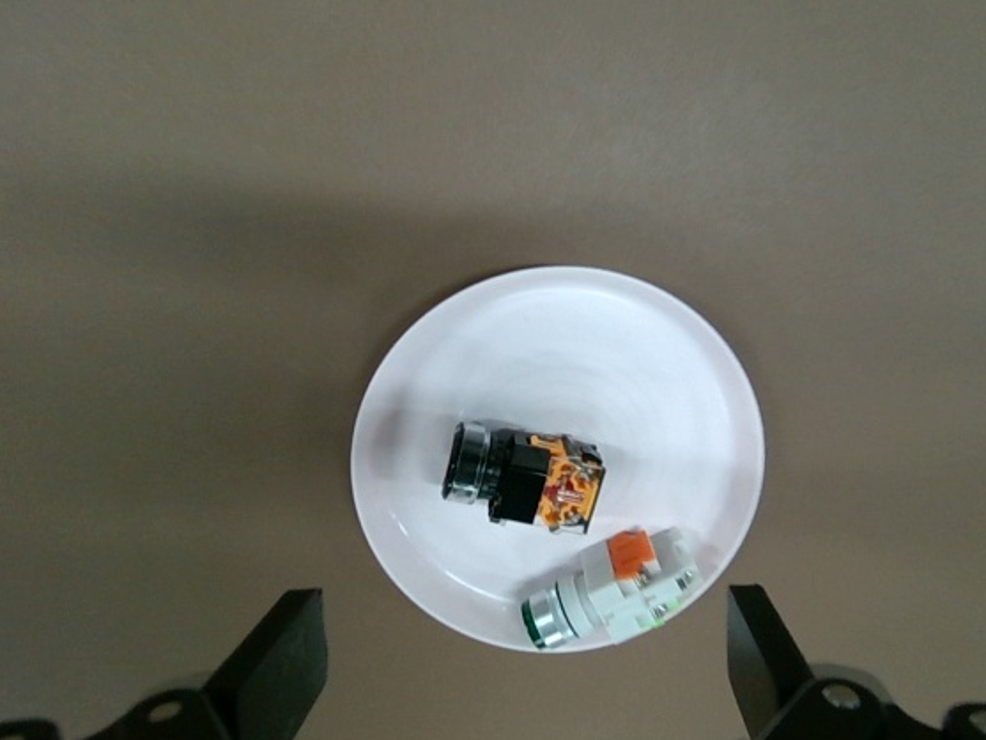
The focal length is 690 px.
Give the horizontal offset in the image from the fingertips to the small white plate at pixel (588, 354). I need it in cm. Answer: My estimate is 2.0 cm to the right.
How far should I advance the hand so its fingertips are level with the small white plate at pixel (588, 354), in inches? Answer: 5.9 in forward.
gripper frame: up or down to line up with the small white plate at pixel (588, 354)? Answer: Shift up.
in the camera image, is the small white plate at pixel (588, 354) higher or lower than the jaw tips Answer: The small white plate at pixel (588, 354) is higher in the camera image.
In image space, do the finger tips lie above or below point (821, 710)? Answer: In the shot, the finger tips are above point (821, 710).
